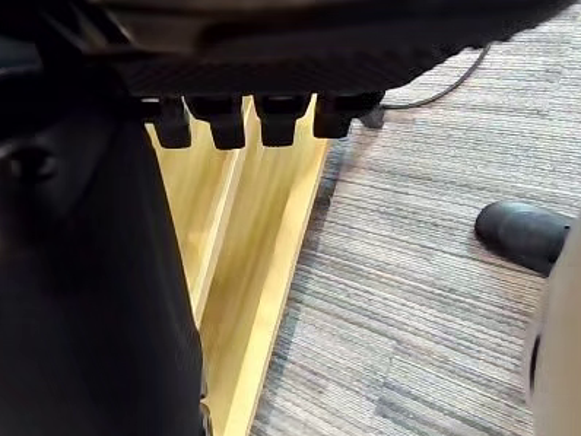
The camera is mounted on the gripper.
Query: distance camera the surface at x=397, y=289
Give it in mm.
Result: The image puts the surface at x=397, y=289 at a depth of 588 mm.
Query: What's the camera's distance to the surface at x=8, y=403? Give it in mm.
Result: Along the camera's viewing axis, the surface at x=8, y=403 is 49 mm out.
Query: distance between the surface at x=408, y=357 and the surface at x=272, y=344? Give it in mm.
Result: Straight-line distance, the surface at x=408, y=357 to the surface at x=272, y=344: 170 mm.
